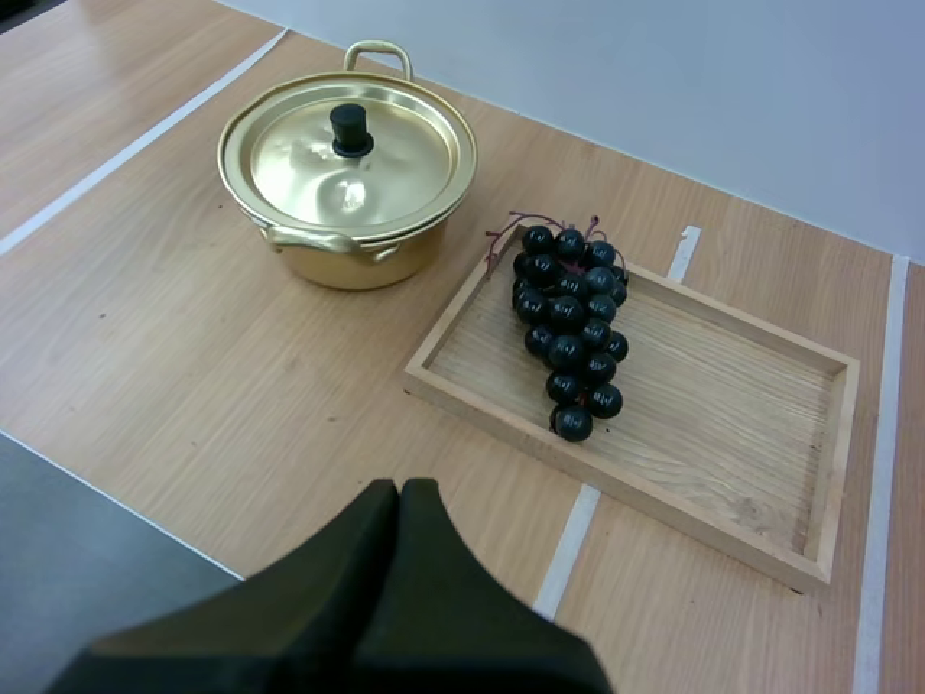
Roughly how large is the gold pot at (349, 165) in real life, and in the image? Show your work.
Physical size ≈ 16.8 cm
Edge pixels: (287, 82), (430, 261)
Size in the image = sqrt((430 - 287)^2 + (261 - 82)^2) = 229 px
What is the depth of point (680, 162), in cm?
48.9
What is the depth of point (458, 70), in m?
0.522
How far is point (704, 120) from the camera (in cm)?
45.1
